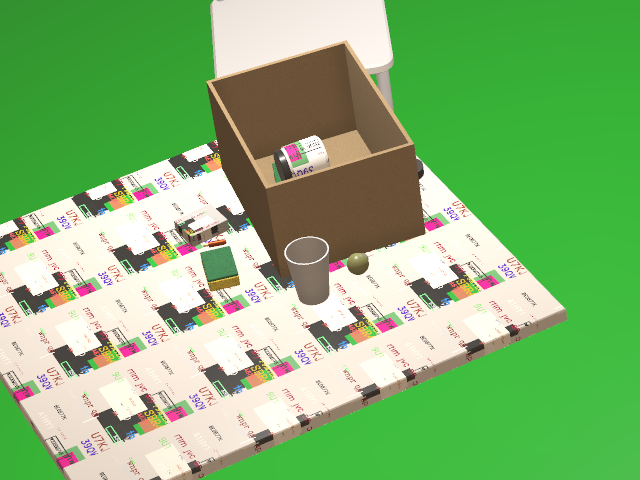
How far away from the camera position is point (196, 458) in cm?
484.5

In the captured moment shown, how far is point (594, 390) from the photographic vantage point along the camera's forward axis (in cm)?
621.6

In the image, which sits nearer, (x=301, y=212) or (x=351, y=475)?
(x=301, y=212)

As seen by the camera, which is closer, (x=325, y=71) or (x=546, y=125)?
(x=325, y=71)

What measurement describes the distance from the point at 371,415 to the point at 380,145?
1.038 m

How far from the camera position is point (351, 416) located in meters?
6.250

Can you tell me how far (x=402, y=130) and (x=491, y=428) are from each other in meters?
1.193

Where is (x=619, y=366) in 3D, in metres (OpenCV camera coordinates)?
(0.698, 0.295, 6.271)

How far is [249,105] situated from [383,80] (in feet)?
3.874

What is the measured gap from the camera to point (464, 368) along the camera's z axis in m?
6.334

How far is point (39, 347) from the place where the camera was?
514.8 cm

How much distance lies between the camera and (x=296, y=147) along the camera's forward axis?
5.350m

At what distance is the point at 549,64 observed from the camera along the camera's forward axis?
7.269 metres

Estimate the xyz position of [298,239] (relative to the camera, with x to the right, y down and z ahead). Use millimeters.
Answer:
(-41, -1, 5131)

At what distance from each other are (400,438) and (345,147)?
0.919 metres

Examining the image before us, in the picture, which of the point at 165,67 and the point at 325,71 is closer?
the point at 325,71

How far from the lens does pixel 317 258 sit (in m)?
5.152
